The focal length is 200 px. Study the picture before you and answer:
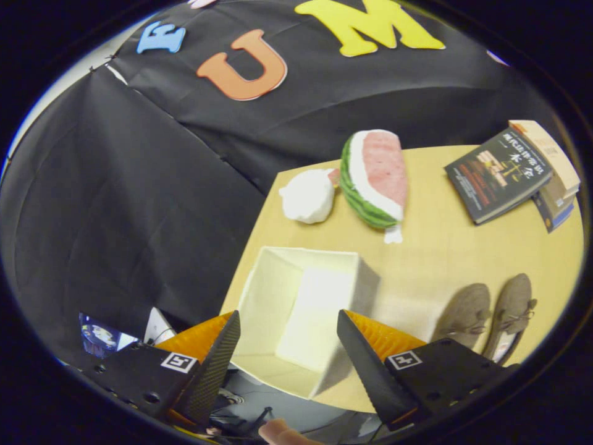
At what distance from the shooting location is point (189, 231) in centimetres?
91.3

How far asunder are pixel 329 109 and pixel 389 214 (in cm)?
47.7

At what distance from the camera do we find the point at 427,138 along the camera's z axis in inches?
20.17

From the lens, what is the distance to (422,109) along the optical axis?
425 mm

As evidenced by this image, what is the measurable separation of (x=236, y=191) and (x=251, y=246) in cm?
50.4

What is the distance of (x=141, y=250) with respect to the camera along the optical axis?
0.75 m

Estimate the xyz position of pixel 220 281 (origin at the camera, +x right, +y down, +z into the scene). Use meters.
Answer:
(-0.449, 0.397, 1.065)

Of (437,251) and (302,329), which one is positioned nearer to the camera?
(437,251)

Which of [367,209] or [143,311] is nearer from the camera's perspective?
[367,209]

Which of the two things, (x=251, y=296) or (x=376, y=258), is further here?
(x=376, y=258)

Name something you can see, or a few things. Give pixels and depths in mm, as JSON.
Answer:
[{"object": "white plush", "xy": [308, 195], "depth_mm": 480}, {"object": "cream storage box", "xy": [298, 309], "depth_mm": 414}, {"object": "wooden table", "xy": [443, 247], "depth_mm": 325}, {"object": "plush watermelon slice", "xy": [376, 178], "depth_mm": 369}]

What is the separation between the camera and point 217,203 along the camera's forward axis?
0.98 metres

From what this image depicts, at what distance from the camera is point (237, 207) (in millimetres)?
1066

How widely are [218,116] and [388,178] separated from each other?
0.75 metres

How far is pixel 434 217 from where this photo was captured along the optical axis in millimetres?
371

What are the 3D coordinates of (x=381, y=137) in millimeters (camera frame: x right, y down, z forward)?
(216, -248, 430)

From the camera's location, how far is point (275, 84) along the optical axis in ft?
1.71

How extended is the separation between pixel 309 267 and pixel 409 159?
45.6 centimetres
